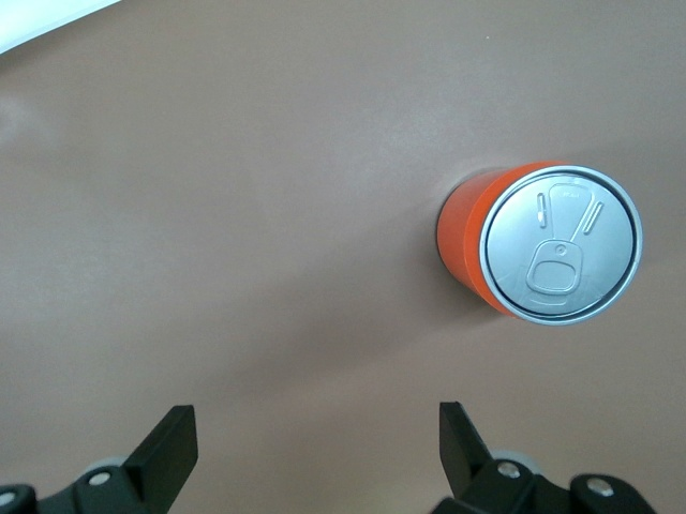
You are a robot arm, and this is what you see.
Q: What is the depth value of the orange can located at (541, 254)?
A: 42.4 cm
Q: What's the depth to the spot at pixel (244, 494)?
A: 70.5 cm
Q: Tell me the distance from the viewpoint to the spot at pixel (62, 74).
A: 61.2 cm
